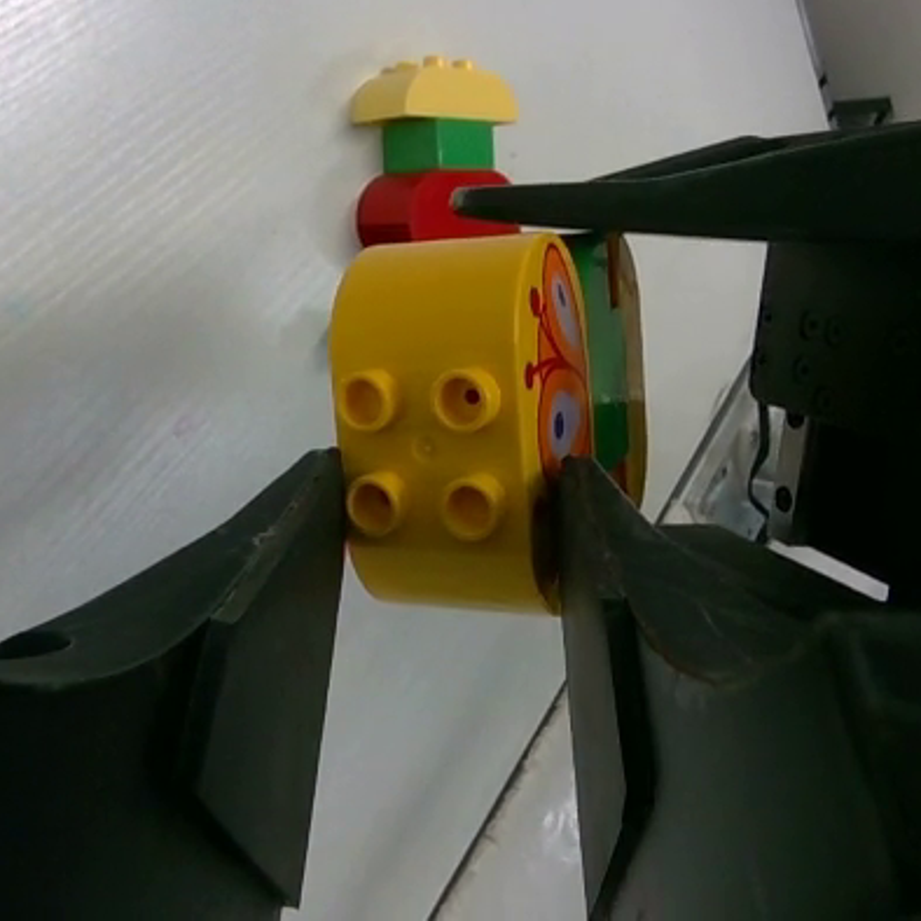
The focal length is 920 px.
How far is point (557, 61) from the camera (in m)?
0.434
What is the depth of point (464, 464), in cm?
13.3
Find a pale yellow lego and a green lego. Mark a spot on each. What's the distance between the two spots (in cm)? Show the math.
Pale yellow lego: at (433, 89), depth ~ 33.6 cm
Green lego: at (417, 143), depth ~ 34.6 cm
Gap across the image ~ 1.8 cm
Depth gap = 34.6 - 33.6 = 1.0 cm
Distance = sqrt(gap across the image**2 + depth gap**2) = sqrt(1.8**2 + 1.0**2) = 2.1 cm
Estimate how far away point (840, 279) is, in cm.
19.0
